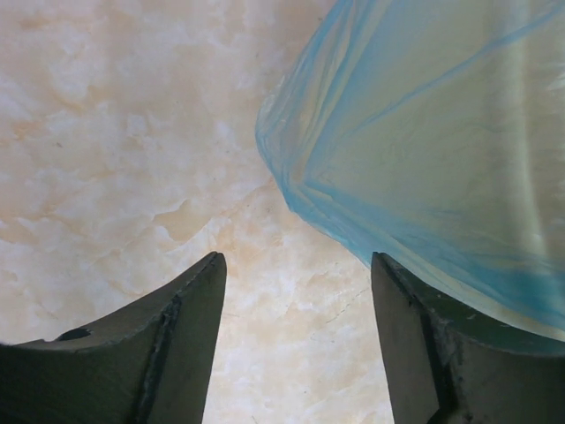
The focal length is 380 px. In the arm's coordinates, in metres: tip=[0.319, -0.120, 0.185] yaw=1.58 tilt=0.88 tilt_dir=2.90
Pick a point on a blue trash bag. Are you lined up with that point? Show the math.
Blue trash bag: at (461, 128)
Spot straight below the gripper: (238, 230)
Gap right in the picture ≈ 0.028 m
Gap up in the picture ≈ 0.044 m
Picture right, in the arm's axes = (cos(yaw), sin(yaw)) = (cos(1.58), sin(1.58)) = (-0.009, 1.000)
Picture up, in the arm's axes = (-sin(yaw), cos(yaw)) = (-1.000, -0.009)
Move = gap right * picture right + gap up * picture up = 0.028 * (-0.009, 1.000) + 0.044 * (-1.000, -0.009) = (-0.044, 0.028) m
New position = tip + move = (0.319, -0.120) + (-0.044, 0.028) = (0.275, -0.092) m
Length of the move = sqrt((-0.044)^2 + 0.028^2) = 0.052 m
Lined up (within 0.02 m)? 0.052 >= 0.02, so no
